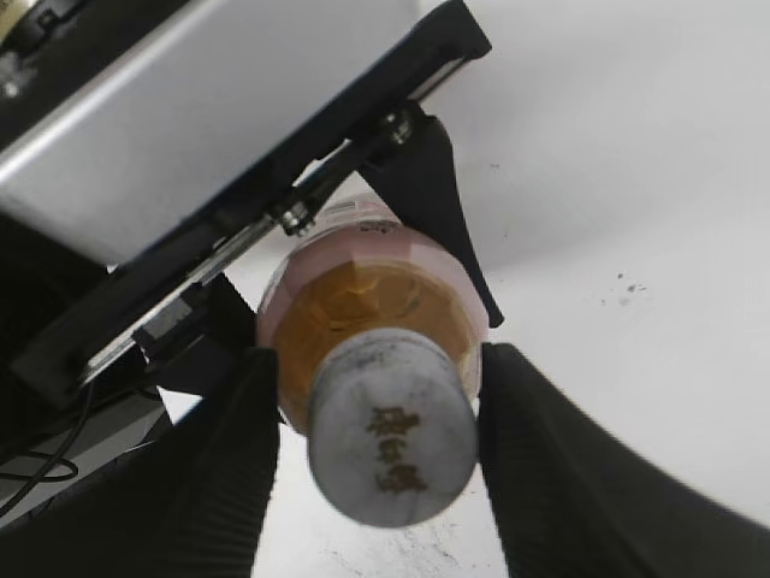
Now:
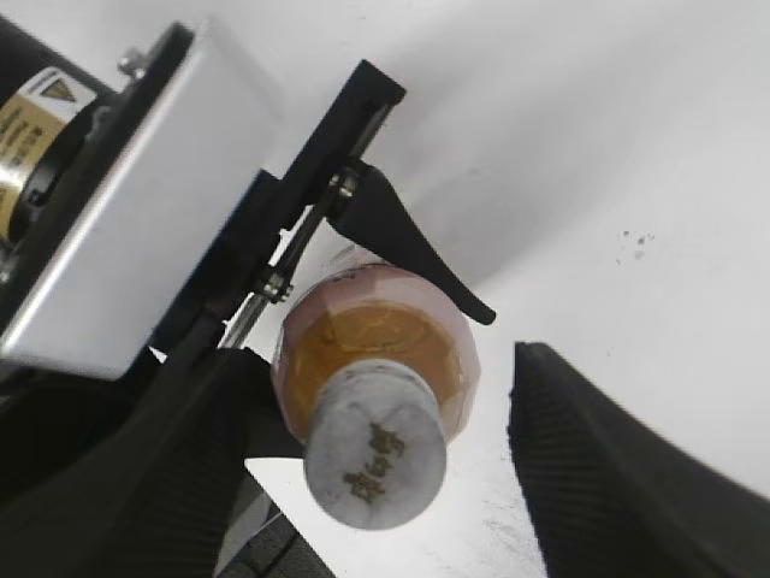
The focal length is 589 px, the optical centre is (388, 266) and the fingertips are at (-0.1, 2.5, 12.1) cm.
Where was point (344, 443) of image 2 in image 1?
[367, 421]
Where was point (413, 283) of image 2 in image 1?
[445, 258]
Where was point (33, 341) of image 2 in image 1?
[30, 183]
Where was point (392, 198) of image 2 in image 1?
[446, 160]
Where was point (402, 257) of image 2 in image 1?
[433, 225]
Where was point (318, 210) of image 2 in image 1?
[362, 146]
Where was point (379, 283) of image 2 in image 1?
[414, 247]
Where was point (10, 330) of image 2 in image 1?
[7, 156]
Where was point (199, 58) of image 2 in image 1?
out of view
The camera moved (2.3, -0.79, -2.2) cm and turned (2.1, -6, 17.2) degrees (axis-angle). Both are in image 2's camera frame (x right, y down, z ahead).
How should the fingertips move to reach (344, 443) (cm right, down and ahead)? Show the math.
In image 1: (367, 421)
Lens distortion: small
Corrected for the turn = (367, 421) rotated by (-2.1, 6, -17.2) degrees = (479, 435)
Disparity in x = 479 - 344 = 135 px
Pixels from centre = 479 - 388 = 91 px
Depth = (focal length * move right - pixels from centre * move ahead) / disparity = (589 * 2.3 - 91 * (-2.2)) / 135 = (1354.7 - (-200.2)) / 135 = 1554.9 / 135 = 11.5 cm
Right of the camera = (x - centre x) * depth / focal length = (344 - 388) * 11.5 / 589 = -0.9 cm
Down from the camera = (y - centre y) * depth / focal length = (443 - 266) * 11.5 / 589 = 3.5 cm
Offset = (right, down, depth) - fingertips = (-0.9, 3.5, 11.5) - (-0.1, 2.5, 12.1) = (-0.8, 1.0, -0.6) cm
Would closing now pinch that exact spot? yes
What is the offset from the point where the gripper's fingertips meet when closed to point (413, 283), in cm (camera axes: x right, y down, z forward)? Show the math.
In image 1: (445, 258)
Lens distortion: small
Corrected for the turn = (445, 258) rotated by (-2.1, 6, -17.2) degrees = (505, 253)
Disparity in x = 505 - 413 = 92 px
Pixels from centre = 505 - 388 = 117 px
Depth = (focal length * move right - pixels from centre * move ahead) / disparity = (589 * 2.3 - 117 * (-2.2)) / 92 = (1354.7 - (-257.4)) / 92 = 1612.1 / 92 = 17.5 cm
Right of the camera = (x - centre x) * depth / focal length = (413 - 388) * 17.5 / 589 = 0.7 cm
Down from the camera = (y - centre y) * depth / focal length = (283 - 266) * 17.5 / 589 = 0.5 cm
Offset = (right, down, depth) - fingertips = (0.7, 0.5, 17.5) - (-0.1, 2.5, 12.1) = (0.8, -2.0, 5.4) cm
Would closing now pinch that exact spot? no
